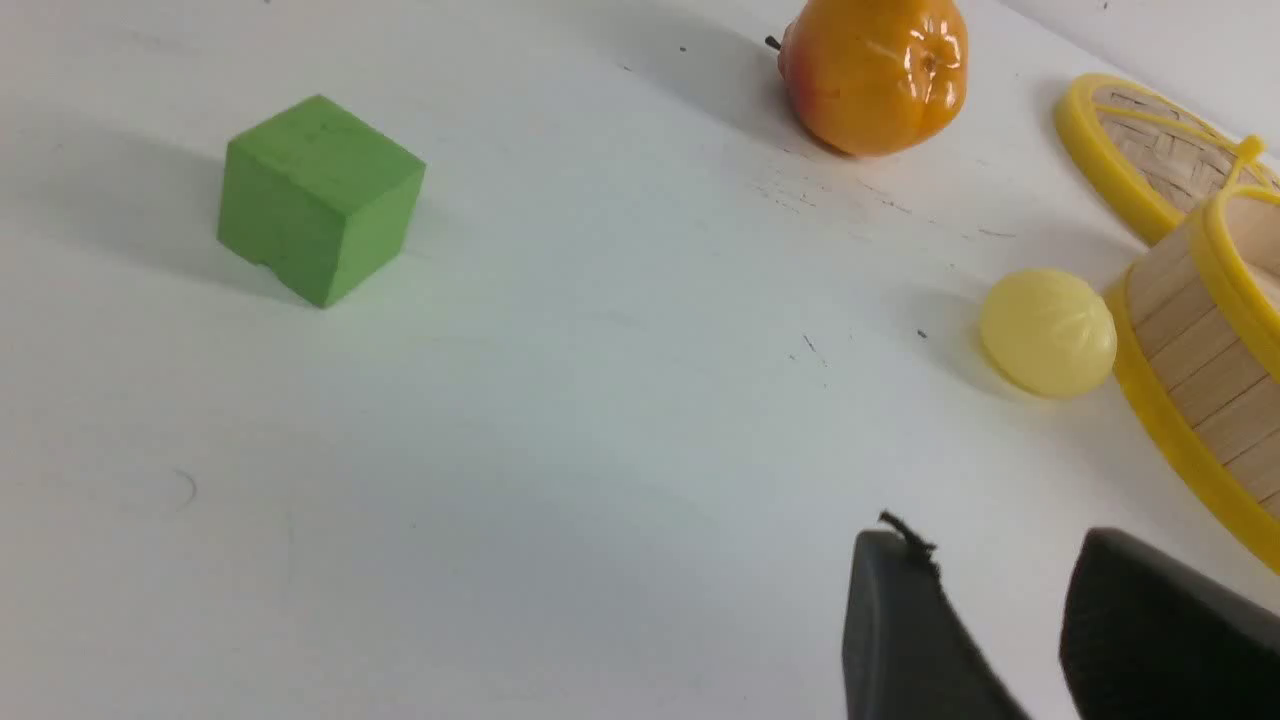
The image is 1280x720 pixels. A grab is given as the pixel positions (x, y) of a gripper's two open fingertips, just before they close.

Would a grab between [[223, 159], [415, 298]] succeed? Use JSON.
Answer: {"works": true}

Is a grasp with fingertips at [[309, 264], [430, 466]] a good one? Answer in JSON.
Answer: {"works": false, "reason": "finger_hits_object"}

